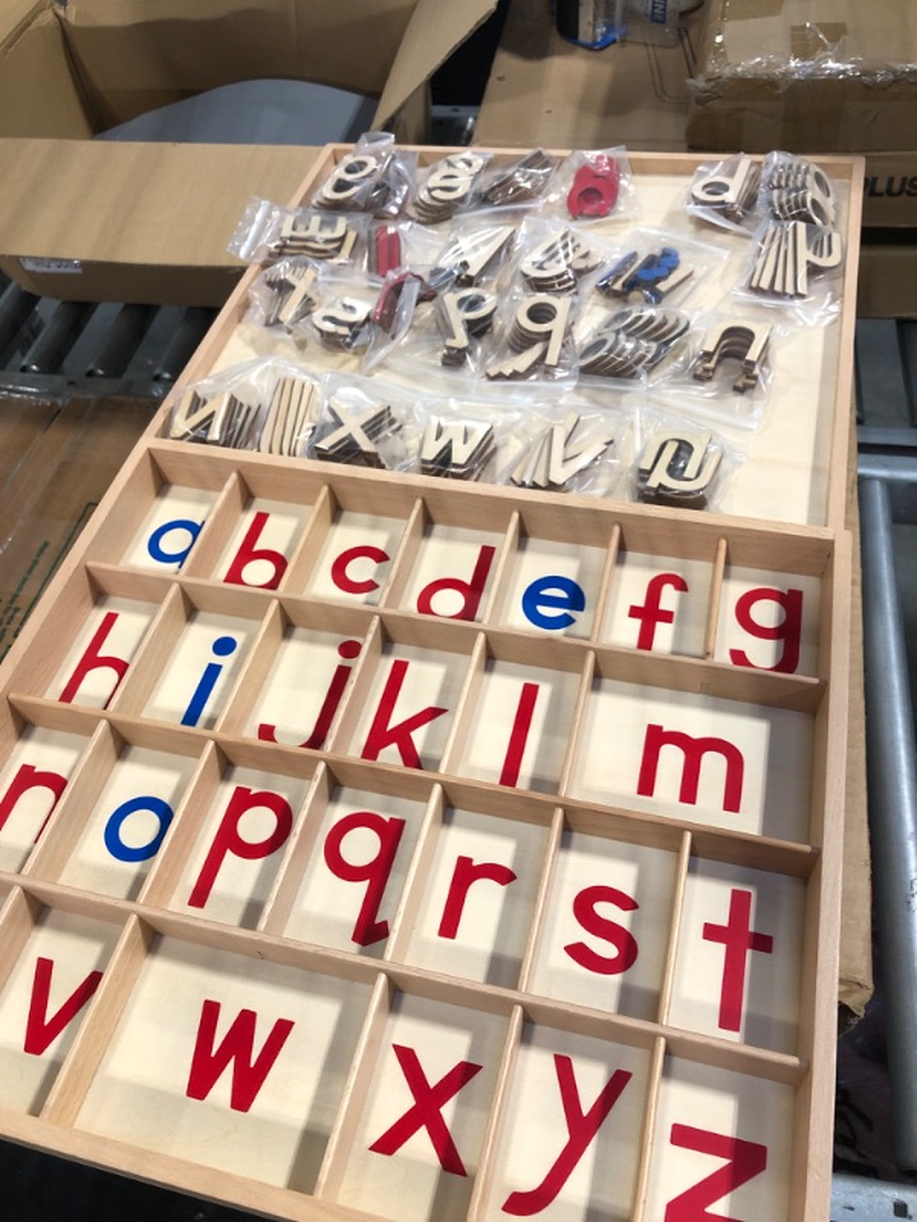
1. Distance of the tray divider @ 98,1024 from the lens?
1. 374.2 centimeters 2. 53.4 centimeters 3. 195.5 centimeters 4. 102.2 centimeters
2
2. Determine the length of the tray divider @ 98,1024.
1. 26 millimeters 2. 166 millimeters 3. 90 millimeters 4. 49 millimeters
3
